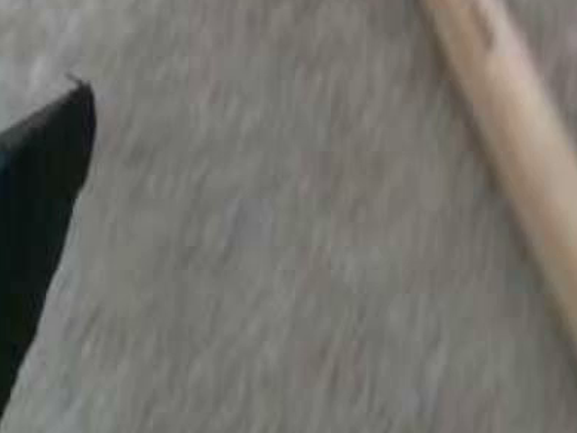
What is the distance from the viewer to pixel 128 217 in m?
0.151

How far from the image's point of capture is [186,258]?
0.483ft

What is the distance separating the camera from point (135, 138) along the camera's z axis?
0.152 metres

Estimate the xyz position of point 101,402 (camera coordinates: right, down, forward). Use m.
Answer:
(-0.037, 0.027, 0.148)

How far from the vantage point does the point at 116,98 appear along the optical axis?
0.153 meters

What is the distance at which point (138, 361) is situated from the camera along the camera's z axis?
0.147 m

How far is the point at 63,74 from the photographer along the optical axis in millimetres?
155

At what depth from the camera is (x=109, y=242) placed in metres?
0.152

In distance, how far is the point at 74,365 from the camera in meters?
0.150

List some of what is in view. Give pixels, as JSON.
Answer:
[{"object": "wooden stick", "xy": [466, 12]}]
